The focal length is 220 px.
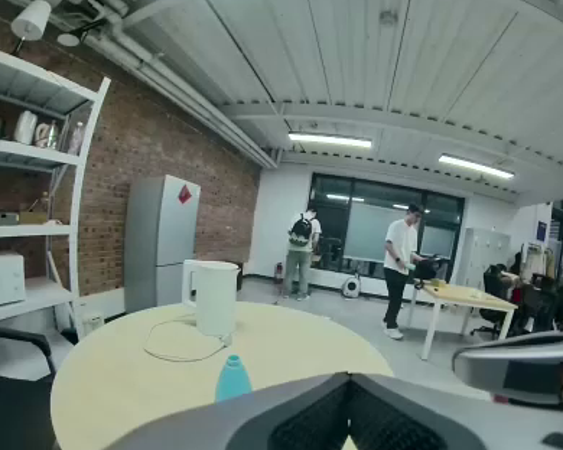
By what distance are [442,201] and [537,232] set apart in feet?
8.774

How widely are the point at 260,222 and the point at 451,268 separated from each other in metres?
4.732

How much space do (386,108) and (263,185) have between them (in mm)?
3380

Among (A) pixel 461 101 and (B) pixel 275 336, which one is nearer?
(B) pixel 275 336

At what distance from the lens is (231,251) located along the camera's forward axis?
4599 mm

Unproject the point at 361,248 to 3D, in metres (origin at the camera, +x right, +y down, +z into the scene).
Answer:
(1.839, 0.526, 4.806)

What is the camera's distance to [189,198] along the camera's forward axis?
249.0 cm

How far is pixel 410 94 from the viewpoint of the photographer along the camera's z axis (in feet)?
7.048

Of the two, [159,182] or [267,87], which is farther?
[267,87]

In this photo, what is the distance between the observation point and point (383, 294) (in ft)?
14.152

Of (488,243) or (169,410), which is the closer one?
(169,410)

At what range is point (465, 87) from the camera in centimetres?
162.7

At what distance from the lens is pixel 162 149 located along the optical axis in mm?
2772

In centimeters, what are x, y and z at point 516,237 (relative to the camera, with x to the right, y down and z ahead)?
(533.9, 2.0, 322.6)

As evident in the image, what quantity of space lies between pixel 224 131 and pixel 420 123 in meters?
2.903

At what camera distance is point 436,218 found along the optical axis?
427.2 centimetres

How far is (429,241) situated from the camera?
427.7 centimetres

